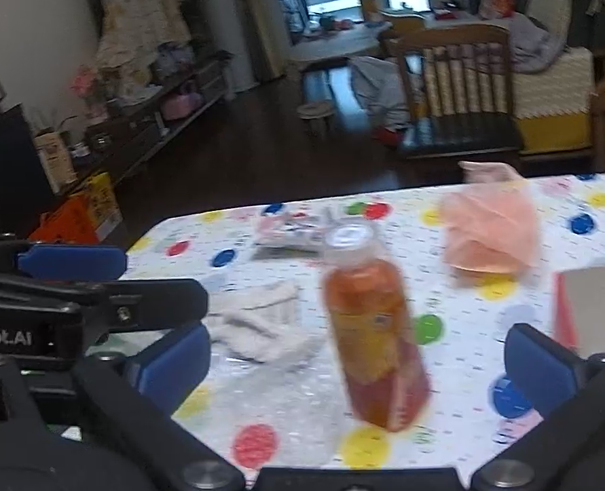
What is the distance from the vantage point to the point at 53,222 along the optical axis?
2357 mm

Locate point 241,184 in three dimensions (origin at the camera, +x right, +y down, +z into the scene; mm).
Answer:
(-359, -354, 2929)

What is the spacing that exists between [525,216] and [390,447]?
11.06 inches

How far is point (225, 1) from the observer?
4525 mm

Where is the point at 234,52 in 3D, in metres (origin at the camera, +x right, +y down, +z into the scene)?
(-0.705, -1.890, 4.733)

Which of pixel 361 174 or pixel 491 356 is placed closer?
pixel 491 356

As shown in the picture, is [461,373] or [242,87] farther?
[242,87]

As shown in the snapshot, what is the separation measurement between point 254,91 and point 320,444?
4660mm

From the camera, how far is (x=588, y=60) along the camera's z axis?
5.474 ft

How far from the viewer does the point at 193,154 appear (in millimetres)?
3601

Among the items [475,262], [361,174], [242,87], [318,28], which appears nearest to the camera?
[475,262]

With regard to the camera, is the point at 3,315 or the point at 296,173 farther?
the point at 296,173

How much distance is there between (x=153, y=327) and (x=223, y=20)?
196.73 inches

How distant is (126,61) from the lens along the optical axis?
11.312ft

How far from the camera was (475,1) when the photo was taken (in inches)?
145.09

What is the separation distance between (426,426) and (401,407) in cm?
3.4

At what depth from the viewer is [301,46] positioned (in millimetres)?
3766

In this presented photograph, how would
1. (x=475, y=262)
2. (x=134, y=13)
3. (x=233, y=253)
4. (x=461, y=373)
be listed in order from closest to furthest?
(x=461, y=373), (x=475, y=262), (x=233, y=253), (x=134, y=13)

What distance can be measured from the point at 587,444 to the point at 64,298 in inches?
5.72

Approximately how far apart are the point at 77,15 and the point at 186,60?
125.4 centimetres

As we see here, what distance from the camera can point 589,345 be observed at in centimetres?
39.0

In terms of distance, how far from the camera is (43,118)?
2.825m

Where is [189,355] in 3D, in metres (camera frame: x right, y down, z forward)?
(-0.028, 0.027, 0.122)
